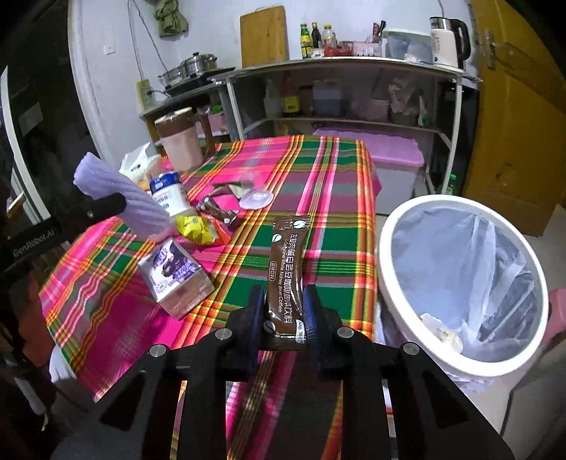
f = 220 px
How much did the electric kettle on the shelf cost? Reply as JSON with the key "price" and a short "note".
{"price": null, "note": "The photo doesn't show what the kettle cost."}
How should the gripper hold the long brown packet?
Gently, without squeezing it hard.
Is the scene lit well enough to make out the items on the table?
Yes, the light is bright enough to make out the items on the table.
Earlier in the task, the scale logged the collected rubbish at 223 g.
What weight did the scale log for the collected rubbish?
223 g
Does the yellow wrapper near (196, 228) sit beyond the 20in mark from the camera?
no
